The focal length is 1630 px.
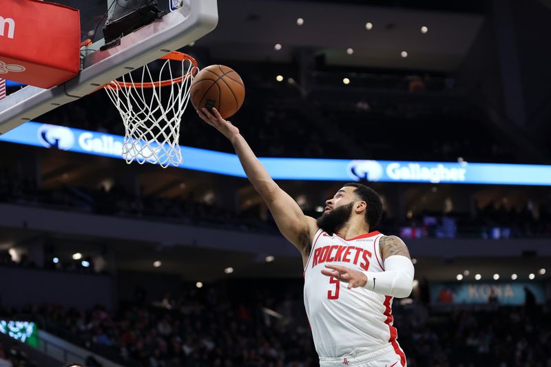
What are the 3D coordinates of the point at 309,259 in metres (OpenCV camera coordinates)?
(0.18, 0.40, 8.57)

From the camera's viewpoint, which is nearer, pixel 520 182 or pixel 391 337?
pixel 391 337

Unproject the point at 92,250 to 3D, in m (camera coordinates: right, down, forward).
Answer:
(-5.38, 1.97, 48.10)

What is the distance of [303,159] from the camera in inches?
2304

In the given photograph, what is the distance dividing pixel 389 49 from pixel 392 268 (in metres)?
62.9

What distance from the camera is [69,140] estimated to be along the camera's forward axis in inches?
1838

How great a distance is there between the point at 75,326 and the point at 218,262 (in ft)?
61.5

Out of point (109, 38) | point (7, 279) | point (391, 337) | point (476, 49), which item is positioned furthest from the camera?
point (476, 49)

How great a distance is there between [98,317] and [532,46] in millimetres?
34192

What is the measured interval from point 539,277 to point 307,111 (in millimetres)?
11337

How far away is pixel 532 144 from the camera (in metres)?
65.0

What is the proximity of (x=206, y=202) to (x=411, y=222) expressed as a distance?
25.5 feet

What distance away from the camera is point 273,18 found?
6503 centimetres

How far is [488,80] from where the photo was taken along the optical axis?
7052 centimetres

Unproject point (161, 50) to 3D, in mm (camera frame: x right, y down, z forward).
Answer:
(-668, -779, 9573)

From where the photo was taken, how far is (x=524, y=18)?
6734 cm

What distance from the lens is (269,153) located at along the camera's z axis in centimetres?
5765

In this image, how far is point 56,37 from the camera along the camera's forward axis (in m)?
10.5

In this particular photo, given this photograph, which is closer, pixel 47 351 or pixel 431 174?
pixel 47 351

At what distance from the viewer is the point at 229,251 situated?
2019 inches

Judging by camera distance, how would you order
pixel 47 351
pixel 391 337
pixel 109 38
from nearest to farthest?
pixel 391 337 → pixel 109 38 → pixel 47 351

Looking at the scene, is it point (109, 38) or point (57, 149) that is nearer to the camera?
point (109, 38)

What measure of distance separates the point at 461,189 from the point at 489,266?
5.89 metres
